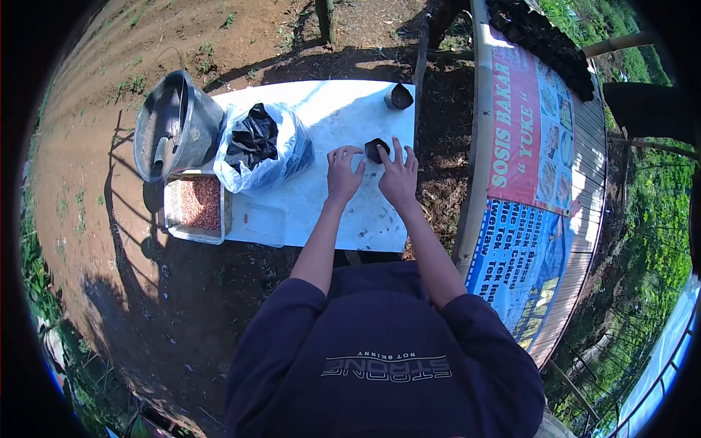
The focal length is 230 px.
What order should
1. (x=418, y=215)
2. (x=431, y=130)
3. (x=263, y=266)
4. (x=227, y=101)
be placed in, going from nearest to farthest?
(x=418, y=215) → (x=227, y=101) → (x=431, y=130) → (x=263, y=266)

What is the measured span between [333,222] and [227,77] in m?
1.35

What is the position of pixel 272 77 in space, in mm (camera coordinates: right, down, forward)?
(-564, -905, 1085)

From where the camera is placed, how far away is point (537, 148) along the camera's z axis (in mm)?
535

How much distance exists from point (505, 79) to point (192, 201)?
108.6 centimetres

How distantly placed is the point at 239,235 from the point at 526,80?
1.06m

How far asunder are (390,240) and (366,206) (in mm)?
120

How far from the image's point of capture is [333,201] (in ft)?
1.53

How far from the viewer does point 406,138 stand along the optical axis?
22.52 inches

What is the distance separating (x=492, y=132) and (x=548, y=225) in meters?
0.40

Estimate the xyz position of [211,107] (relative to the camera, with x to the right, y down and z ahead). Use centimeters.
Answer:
(-41.9, -32.0, 45.0)

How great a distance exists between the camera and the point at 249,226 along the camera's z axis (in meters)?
0.63

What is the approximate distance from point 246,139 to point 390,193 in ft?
1.14

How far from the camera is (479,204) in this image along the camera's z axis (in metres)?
0.56

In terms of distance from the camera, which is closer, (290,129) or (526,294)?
(290,129)

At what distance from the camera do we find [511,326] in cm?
66.2

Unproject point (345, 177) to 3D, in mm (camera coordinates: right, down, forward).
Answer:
(-39, -102, 479)

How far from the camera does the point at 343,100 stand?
1.805 ft

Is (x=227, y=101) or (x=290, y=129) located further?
(x=227, y=101)

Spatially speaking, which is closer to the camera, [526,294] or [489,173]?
[489,173]

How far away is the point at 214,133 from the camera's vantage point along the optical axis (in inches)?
19.62

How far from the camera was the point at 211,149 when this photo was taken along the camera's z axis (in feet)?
1.72

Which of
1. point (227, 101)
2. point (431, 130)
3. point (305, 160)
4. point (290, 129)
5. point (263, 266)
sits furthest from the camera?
point (263, 266)
